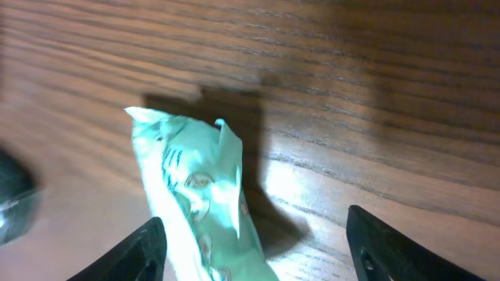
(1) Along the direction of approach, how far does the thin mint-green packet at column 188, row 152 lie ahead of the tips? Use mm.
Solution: about 28 mm
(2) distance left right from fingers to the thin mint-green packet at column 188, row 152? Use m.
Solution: 0.03 m to the left
